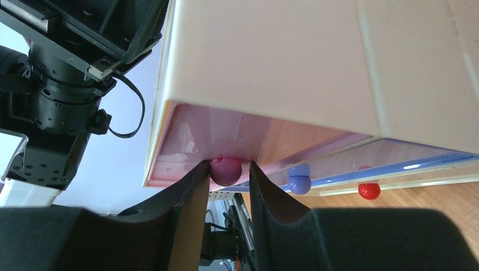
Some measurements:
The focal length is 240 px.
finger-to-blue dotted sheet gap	Blue dotted sheet not found
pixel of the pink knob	[224, 167]
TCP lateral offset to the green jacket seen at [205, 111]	No green jacket in this image
